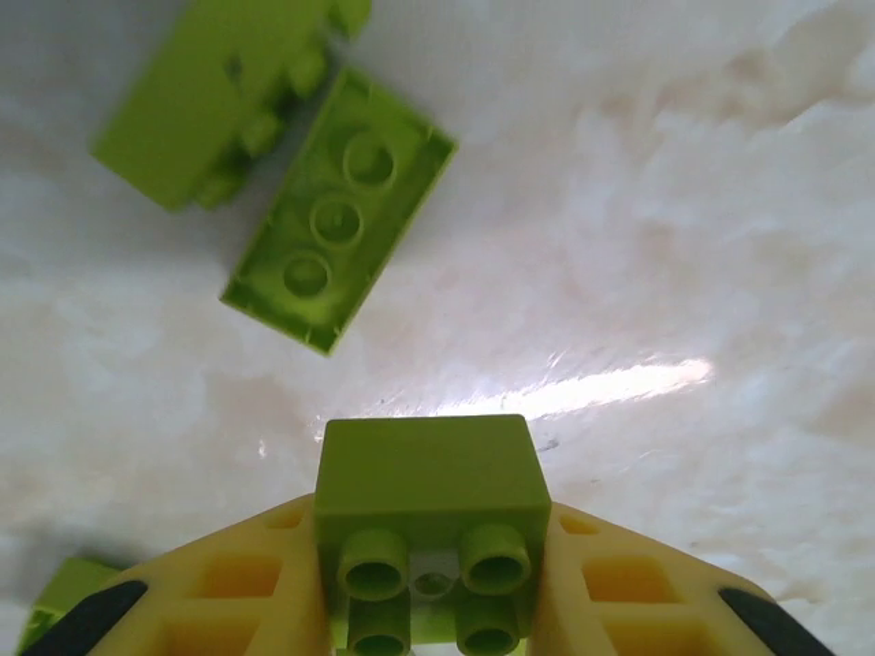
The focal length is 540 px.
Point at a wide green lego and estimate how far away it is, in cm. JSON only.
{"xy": [372, 160], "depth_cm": 12.9}
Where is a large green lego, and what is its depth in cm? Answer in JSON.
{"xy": [205, 110], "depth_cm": 10.3}
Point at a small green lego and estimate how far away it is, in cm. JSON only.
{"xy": [79, 577], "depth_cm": 15.9}
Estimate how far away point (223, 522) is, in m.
0.170
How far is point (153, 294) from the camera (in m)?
0.144
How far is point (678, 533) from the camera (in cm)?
19.3
